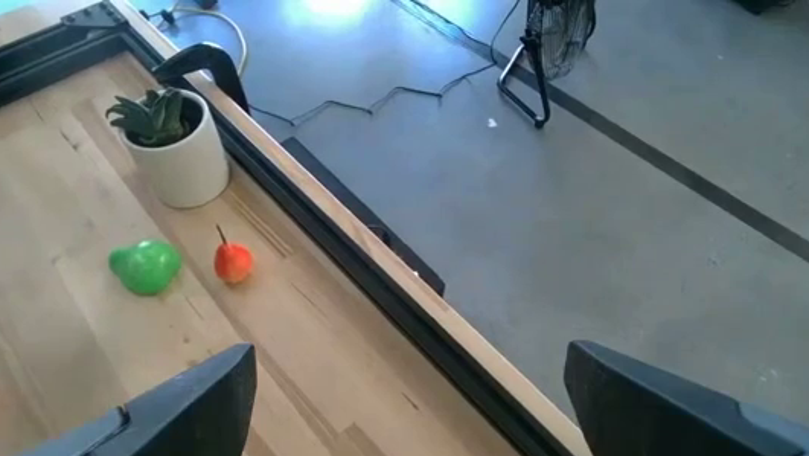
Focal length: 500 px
1. Going by the picture, should the small white plant pot located at (180,145) be shifted left or right to make it less off-centre?
right
2. Does the green fruit located at (147,267) come after or before the image centre in a left-to-right scan?
before
